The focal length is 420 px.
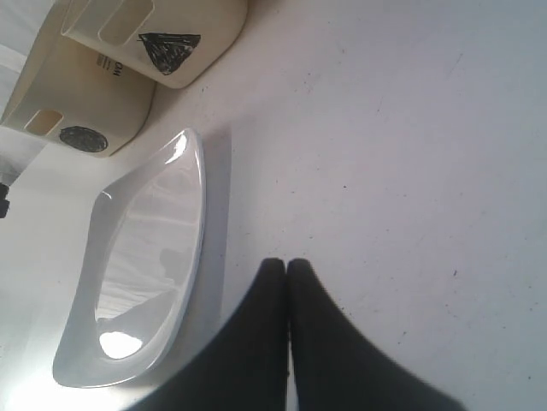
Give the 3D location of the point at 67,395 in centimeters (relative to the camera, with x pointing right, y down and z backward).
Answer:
(-19.7, 20.2, -41.0)

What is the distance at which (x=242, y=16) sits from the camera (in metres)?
0.488

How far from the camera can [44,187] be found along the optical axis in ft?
2.625

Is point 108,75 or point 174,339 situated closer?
point 174,339

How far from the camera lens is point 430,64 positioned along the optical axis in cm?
27.1

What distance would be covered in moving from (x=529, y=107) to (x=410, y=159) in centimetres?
6.4

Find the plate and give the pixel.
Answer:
[145, 248]

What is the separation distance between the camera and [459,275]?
0.203 m

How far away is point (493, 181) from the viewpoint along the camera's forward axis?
0.210m

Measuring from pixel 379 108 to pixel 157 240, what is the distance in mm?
252

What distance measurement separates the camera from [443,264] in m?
0.210

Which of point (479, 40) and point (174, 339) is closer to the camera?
point (479, 40)

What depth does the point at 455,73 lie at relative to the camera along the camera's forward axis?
255 millimetres

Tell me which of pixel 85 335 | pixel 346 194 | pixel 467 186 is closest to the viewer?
pixel 467 186

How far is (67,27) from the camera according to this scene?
0.466 m

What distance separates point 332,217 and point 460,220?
0.081m

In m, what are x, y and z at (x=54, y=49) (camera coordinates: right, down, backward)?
(-0.259, -0.161, -0.505)

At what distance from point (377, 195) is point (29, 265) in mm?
614
